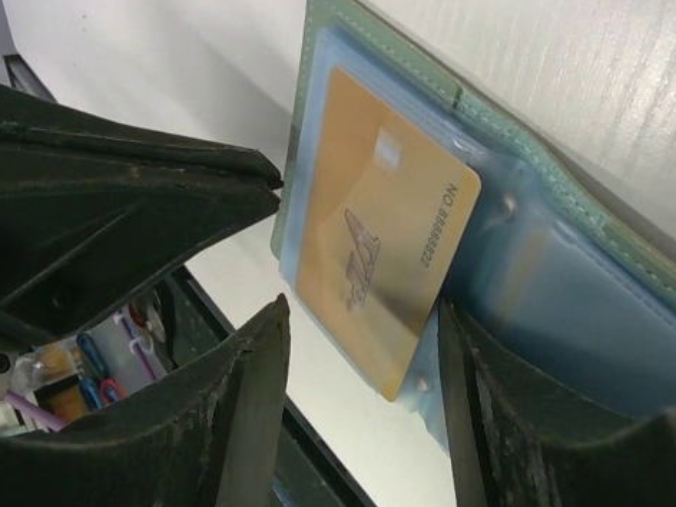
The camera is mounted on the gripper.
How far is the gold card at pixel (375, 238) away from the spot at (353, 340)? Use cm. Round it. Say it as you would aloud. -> four centimetres
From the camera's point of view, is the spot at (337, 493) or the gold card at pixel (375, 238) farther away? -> the spot at (337, 493)
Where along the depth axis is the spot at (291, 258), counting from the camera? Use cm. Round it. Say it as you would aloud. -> nineteen centimetres
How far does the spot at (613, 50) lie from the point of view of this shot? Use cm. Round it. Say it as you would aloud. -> nine centimetres
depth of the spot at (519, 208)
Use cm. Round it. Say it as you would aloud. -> eleven centimetres
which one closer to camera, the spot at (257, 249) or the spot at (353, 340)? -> the spot at (353, 340)
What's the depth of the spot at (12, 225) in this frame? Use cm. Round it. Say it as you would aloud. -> sixteen centimetres
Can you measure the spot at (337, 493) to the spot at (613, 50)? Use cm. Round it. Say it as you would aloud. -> twenty-five centimetres
